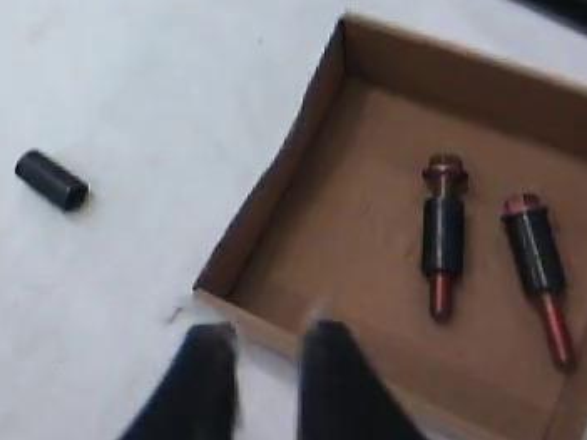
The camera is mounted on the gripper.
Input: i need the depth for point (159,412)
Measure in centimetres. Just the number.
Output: 9.3
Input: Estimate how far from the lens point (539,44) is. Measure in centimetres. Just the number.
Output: 39.4
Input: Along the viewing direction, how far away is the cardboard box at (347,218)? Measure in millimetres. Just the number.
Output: 376
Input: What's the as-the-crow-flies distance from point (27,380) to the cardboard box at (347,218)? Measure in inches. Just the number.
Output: 6.3
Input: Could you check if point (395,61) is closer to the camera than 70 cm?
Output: Yes.
